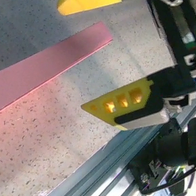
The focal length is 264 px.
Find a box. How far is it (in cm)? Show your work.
Position in the image: (22, 78)
Edge pixels: (11, 65), (28, 93)
Size in the image = √((28 - 11)² + (93 - 65)²) = 33 px
Physical size ≈ 2.8 cm
Depth = focal length × physical size / size in the image = 264 × 2.8 / 33 = 22.4 cm
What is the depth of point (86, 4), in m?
0.245
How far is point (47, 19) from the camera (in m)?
0.452
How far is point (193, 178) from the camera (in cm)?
56.9
